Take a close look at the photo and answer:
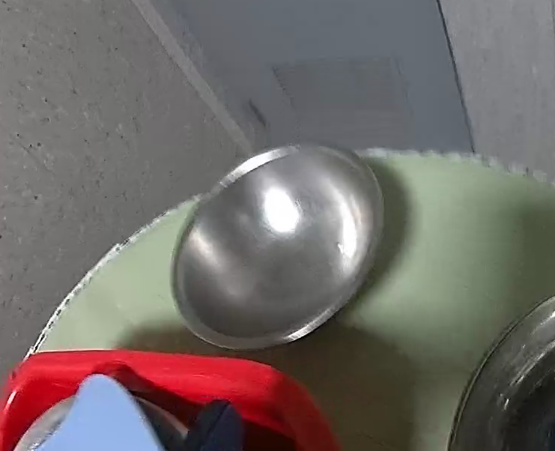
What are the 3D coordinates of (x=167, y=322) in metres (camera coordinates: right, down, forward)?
(-0.087, 0.072, 0.347)

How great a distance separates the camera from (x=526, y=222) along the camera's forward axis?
256 millimetres

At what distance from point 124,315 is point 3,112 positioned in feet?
3.105

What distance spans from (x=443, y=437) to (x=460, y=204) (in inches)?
5.90

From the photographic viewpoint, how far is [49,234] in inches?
47.34

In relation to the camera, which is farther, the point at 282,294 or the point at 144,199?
the point at 144,199

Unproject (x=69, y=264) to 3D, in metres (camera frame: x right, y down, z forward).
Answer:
(-0.621, 0.096, 1.271)

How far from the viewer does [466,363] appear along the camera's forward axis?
230mm

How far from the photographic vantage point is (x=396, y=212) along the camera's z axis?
307mm

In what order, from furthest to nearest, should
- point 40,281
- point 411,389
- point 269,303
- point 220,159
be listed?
point 220,159, point 40,281, point 269,303, point 411,389

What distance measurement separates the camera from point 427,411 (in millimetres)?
226

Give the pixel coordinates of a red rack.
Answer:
[317,437]

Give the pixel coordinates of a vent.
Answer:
(347, 93)

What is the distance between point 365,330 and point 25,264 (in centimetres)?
116.5

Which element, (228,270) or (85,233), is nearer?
(228,270)

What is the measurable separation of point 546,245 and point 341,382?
14.9 cm

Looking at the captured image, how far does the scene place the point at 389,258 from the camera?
29.0cm

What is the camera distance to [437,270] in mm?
269

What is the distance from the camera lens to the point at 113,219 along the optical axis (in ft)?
4.552

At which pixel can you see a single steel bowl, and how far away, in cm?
[279,258], 34.0 cm
